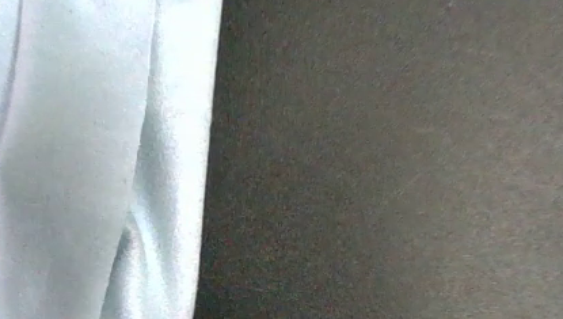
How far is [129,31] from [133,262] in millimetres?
42

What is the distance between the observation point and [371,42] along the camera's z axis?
0.121 meters

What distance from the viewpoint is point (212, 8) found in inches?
4.38

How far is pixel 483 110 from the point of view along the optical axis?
120mm

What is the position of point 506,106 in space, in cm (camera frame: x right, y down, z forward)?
(4.5, -1.1, 12.0)

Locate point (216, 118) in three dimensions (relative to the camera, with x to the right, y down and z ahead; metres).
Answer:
(-0.014, -0.009, 0.121)

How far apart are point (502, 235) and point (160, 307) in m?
0.069

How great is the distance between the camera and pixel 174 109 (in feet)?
0.357

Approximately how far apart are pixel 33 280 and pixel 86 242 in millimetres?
12

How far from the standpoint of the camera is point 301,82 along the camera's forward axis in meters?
0.121

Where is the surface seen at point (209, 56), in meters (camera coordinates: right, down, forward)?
(-0.014, -0.019, 0.111)

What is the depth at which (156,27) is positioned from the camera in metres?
0.109

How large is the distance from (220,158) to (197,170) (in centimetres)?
1.2

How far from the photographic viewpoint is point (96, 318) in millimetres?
107

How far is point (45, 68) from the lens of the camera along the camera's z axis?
10.3 centimetres

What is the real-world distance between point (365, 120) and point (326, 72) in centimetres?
1.2

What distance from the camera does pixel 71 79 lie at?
0.104 meters
